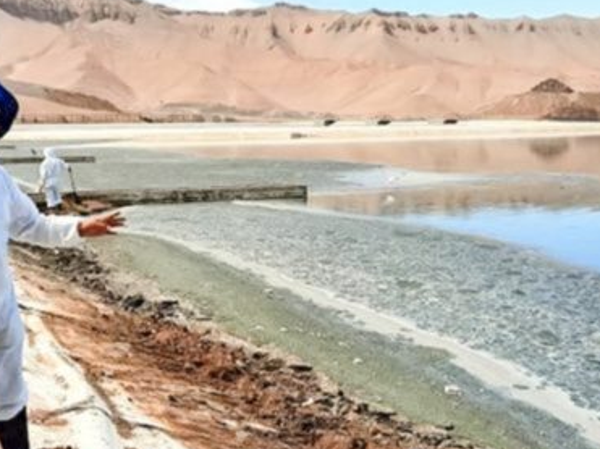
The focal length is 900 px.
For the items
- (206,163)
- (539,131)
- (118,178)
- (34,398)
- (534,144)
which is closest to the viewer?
(34,398)

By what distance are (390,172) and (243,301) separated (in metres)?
24.1

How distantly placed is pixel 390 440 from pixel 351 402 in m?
0.92

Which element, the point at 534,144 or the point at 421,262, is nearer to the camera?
the point at 421,262

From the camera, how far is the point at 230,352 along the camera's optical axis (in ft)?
31.3

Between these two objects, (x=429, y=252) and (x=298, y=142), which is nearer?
(x=429, y=252)

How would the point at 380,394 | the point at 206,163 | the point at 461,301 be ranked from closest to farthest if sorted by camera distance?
1. the point at 380,394
2. the point at 461,301
3. the point at 206,163

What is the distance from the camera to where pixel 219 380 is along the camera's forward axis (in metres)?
8.46

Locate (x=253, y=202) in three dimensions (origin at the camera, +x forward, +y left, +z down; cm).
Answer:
(2419, 127, -58)

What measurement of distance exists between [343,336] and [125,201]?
12917 mm

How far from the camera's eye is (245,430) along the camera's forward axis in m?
6.83

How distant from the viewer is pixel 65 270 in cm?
1380

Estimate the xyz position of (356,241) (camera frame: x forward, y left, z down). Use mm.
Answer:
(17697, -1087, 334)

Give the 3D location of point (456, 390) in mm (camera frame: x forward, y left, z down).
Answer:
(8765, -1494, 1590)

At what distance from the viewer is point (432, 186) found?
30.0 meters

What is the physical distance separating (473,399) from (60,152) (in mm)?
36973

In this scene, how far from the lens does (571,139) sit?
65481 millimetres

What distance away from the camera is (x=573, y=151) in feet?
171

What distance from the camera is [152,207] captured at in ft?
73.4

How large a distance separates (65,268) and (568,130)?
231 feet

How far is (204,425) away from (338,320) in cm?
503

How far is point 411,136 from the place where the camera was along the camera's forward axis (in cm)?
6693

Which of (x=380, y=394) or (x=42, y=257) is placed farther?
(x=42, y=257)
